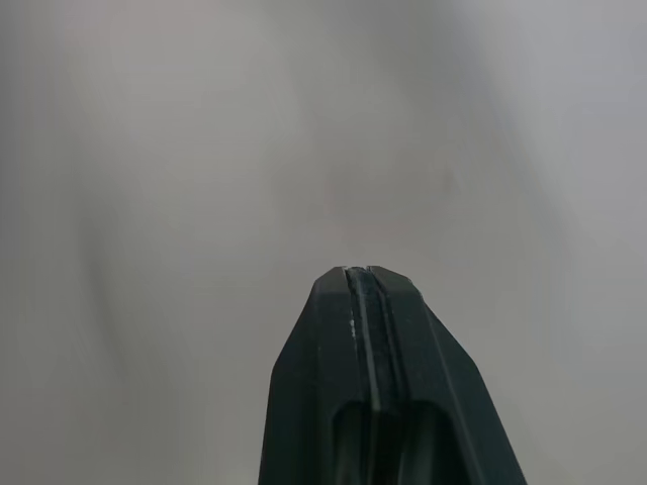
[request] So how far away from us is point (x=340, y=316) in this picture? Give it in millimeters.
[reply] 69mm.
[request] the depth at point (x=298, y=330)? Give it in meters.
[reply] 0.070m.
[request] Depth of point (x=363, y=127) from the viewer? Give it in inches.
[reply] 5.2in.
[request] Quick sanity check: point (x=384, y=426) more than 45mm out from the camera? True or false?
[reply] True.
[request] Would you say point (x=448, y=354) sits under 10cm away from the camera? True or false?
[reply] True.
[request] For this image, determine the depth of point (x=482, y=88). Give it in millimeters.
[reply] 142mm.
